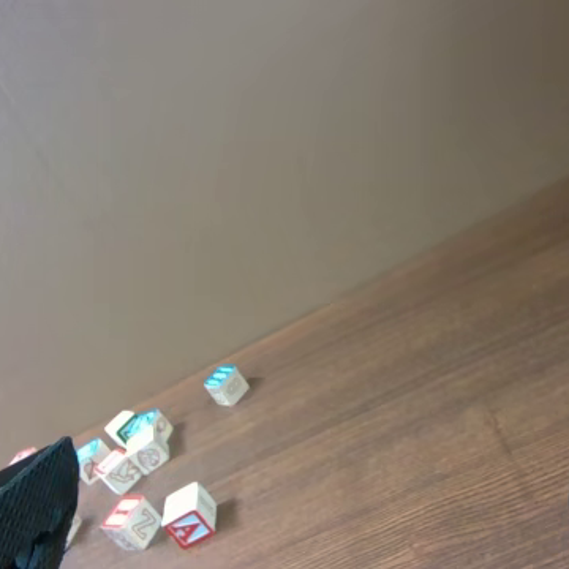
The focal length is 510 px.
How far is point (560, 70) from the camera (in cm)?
56.6
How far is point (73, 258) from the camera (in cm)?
59.9
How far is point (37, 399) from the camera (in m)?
0.664
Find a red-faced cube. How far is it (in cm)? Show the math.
Position in the image: (192, 508)
Edges: (164, 528), (213, 503)
Apparent span = sqrt((213 - 164)^2 + (528 - 503)^2) = 55 px
Real span ≈ 3.9 cm
Depth = focal length * real span / apparent span = 510 * 3.9 / 55 = 36.2 cm
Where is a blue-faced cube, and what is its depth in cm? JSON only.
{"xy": [226, 384], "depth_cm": 54.0}
